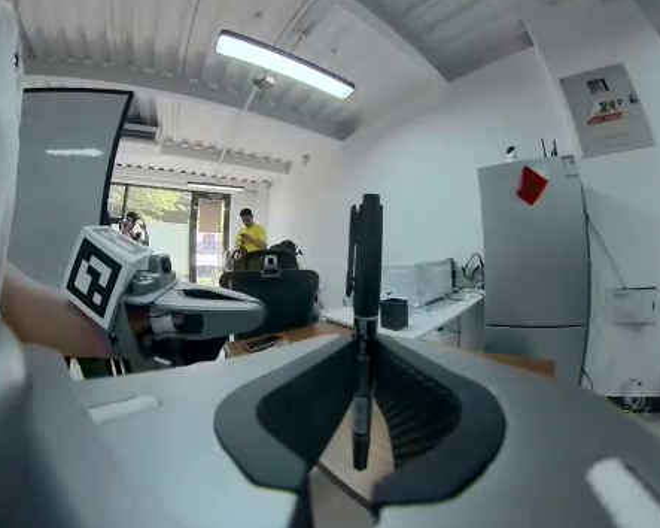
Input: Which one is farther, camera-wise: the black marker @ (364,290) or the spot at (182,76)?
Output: The spot at (182,76).
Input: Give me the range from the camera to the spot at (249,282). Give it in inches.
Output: ~45 inches.
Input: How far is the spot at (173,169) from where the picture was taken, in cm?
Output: ~433 centimeters.
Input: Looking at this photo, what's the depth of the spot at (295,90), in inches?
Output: ~83 inches.
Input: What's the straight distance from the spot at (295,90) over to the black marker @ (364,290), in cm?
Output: ~285 centimeters.
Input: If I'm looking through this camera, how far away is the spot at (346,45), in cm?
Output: ~142 centimeters.
